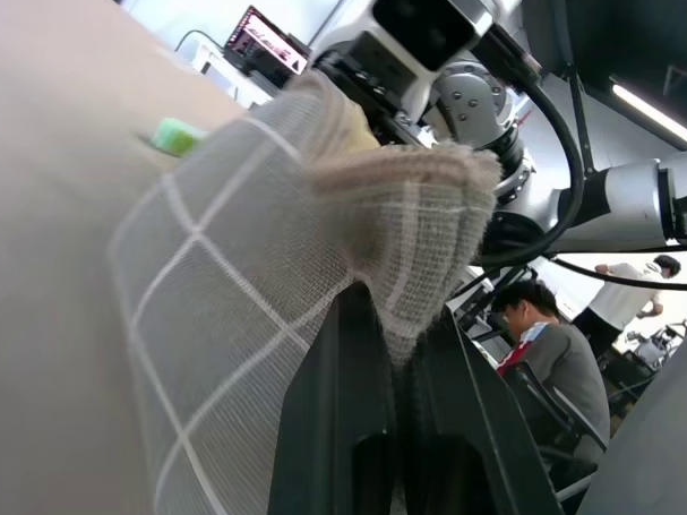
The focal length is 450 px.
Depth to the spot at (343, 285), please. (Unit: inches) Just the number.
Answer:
3.7
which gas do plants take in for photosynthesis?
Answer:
carbon dioxide
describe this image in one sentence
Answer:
A black gripper pinches a grey checked cloth over a pale surface, with a robot arm and people in the room behind it.
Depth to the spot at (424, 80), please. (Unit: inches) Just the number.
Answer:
8.7
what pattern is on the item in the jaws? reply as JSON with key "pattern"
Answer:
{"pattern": "grid of pale lines"}
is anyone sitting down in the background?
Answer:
Yes, a dark-haired person is seated on the right side.
